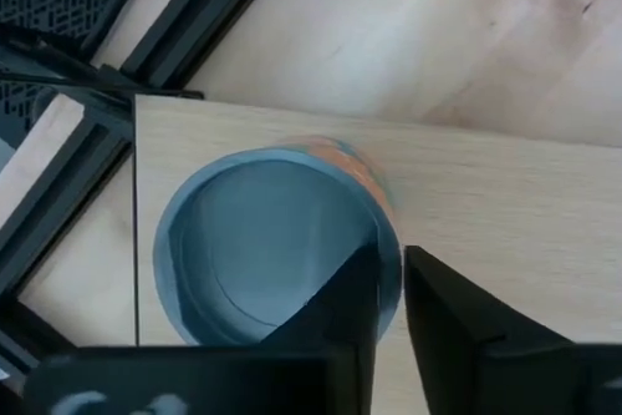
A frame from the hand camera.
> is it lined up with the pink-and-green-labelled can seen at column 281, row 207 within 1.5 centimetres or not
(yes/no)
No.
